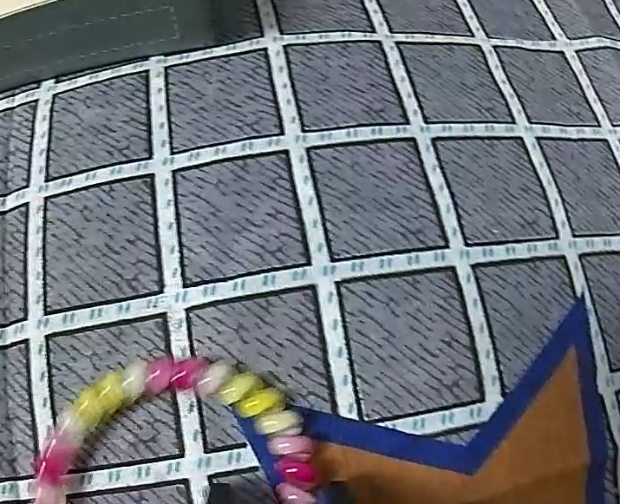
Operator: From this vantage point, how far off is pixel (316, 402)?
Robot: Approx. 5 in.
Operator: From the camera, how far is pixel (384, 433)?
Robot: Approx. 5 in.
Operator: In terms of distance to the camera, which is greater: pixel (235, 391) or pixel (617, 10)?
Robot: Pixel (617, 10).
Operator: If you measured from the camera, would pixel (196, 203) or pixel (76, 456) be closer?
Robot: Pixel (76, 456).
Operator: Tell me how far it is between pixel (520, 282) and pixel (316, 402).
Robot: Approx. 3 in.
